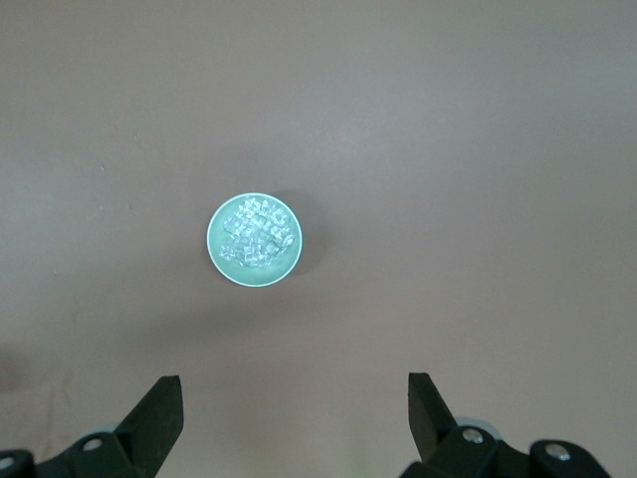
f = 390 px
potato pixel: Not in view.
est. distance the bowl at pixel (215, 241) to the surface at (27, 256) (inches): 11.8
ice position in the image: (257, 235)
